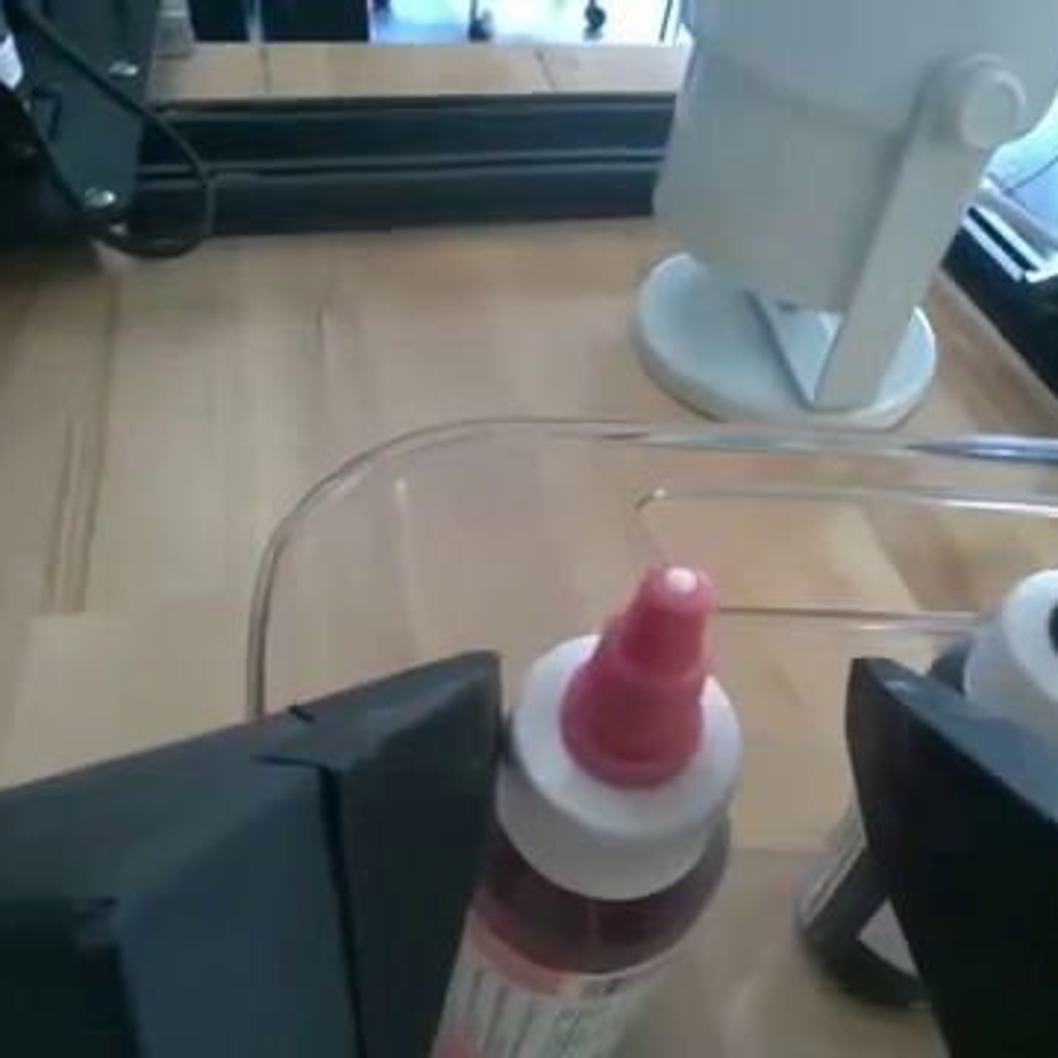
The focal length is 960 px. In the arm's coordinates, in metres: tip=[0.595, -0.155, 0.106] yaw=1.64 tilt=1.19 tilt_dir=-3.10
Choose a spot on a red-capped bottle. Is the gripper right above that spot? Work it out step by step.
Red-capped bottle: at (624, 780)
Going straight down, the gripper lands at: (688, 695)
Error right in the image ≈ -0.008 m
Error up in the image ≈ -0.013 m
Image right, in the arm's axes = (cos(yaw), sin(yaw)) = (cos(1.64), sin(1.64)) = (-0.069, 0.998)
Image up, in the arm's axes = (-sin(yaw), cos(yaw)) = (-0.998, -0.069)
Move = error right × image right + error up × image up = -0.008 × (-0.069, 0.998) + (-0.013) × (-0.998, -0.069) = (0.014, -0.007) m
New position = tip + move = (0.595, -0.155) + (0.014, -0.007) = (0.609, -0.162) m
Length of the move = √(0.014² + (-0.007)²) = 0.016 m
Lined up (within 0.02 m)? 0.016 < 0.02, so yes
